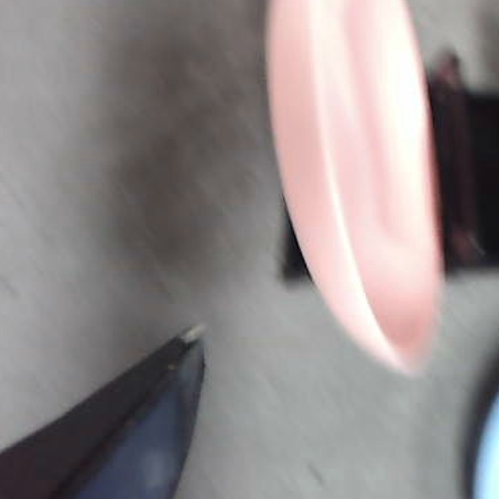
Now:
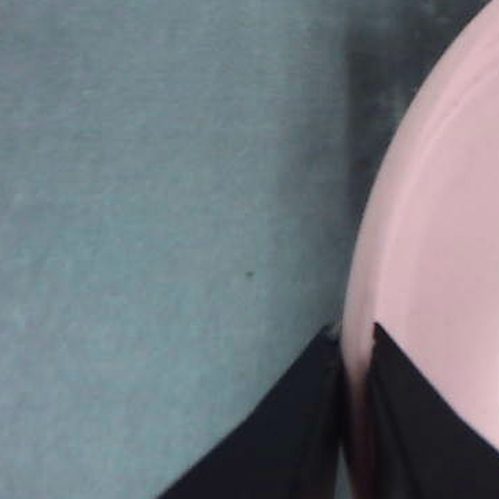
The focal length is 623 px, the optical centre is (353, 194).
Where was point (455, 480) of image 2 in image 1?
on the gripper
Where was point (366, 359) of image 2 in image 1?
on the gripper
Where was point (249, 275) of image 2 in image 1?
[8, 282]
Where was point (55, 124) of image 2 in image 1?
out of view
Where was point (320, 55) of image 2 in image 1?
[118, 11]
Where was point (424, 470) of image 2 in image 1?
on the gripper
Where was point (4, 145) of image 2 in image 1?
out of view
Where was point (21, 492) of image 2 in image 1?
out of view
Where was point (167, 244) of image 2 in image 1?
out of view
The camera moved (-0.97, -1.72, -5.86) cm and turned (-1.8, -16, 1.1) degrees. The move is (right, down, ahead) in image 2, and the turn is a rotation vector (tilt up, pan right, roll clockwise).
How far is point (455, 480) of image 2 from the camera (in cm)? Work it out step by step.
Same point in image 1: it moves with the camera, so can't triangulate
Estimated depth ≈ 7.2 cm
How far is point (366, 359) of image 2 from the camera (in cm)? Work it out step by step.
Same point in image 1: it moves with the camera, so can't triangulate
Estimated depth ≈ 11.0 cm
